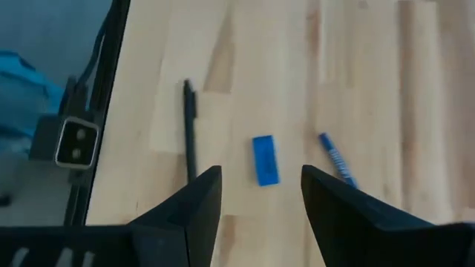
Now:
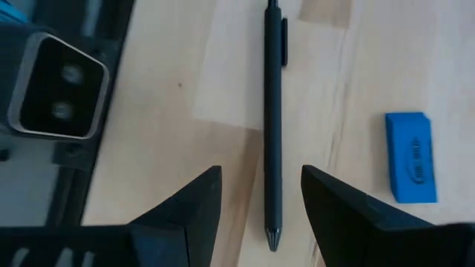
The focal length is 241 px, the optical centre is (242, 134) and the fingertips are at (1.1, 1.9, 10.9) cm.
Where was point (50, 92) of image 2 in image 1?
[71, 145]
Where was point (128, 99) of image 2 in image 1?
[110, 143]
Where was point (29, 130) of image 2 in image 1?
[61, 163]
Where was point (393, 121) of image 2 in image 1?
[255, 141]
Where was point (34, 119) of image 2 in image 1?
[63, 158]
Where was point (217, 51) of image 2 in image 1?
[159, 112]
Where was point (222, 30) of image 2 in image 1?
[161, 100]
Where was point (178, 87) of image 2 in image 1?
[138, 134]
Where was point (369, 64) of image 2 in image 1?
[242, 111]
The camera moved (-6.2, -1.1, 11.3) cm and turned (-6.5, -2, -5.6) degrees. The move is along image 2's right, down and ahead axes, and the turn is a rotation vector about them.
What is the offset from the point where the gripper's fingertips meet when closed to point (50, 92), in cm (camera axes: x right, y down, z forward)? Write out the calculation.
Same point in image 1: (71, 145)
Lens distortion: small, but the point shifts too little to triangulate reliably
Depth by eye ≈ 10.3 cm
Right of the camera = (x - centre x) · depth / focal length = (50 - 242) · 10.3 / 241 = -8.2 cm
Down from the camera = (y - centre y) · depth / focal length = (92 - 134) · 10.3 / 241 = -1.8 cm
From the fingertips = (right, down, depth) - fingertips = (-8.2, -1.8, 10.3) - (1.1, 1.9, 10.9) = (-9.3, -3.7, -0.6) cm
If I closed now, would that point be between the fingertips? no
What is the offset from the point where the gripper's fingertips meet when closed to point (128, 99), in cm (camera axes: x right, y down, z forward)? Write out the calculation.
Same point in image 1: (110, 143)
Lens distortion: small
With the camera's turn undone = (110, 143) rotated by (6.5, 2, 5.6) degrees = (121, 103)
Disparity in x = 121 - 128 = -7 px, too small to triangulate
Depth by eye ≈ 14.4 cm
Right of the camera = (x - centre x) · depth / focal length = (128 - 242) · 14.4 / 241 = -6.8 cm
Down from the camera = (y - centre y) · depth / focal length = (99 - 134) · 14.4 / 241 = -2.1 cm
From the fingertips = (right, down, depth) - fingertips = (-6.8, -2.1, 14.4) - (1.1, 1.9, 10.9) = (-7.9, -4.0, 3.5) cm
If I closed now, would that point be between the fingertips? no
